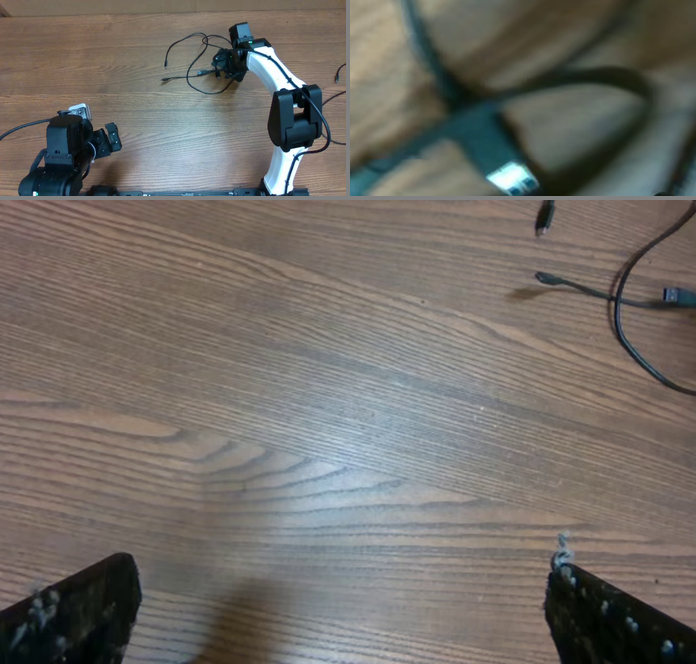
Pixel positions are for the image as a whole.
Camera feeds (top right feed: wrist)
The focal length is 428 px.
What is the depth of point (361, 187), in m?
0.167
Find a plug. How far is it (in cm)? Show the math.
Position in the image: (505, 171)
Edge pixels: (469, 115), (526, 195)
Apparent size = √((526 − 469)² + (195 − 115)²) = 98 px
Real size ≈ 3.4 cm
Depth = focal length × real size / apparent size = 428 × 3.4 / 98 = 14.8 cm
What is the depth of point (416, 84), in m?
0.147
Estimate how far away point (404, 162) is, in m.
0.158
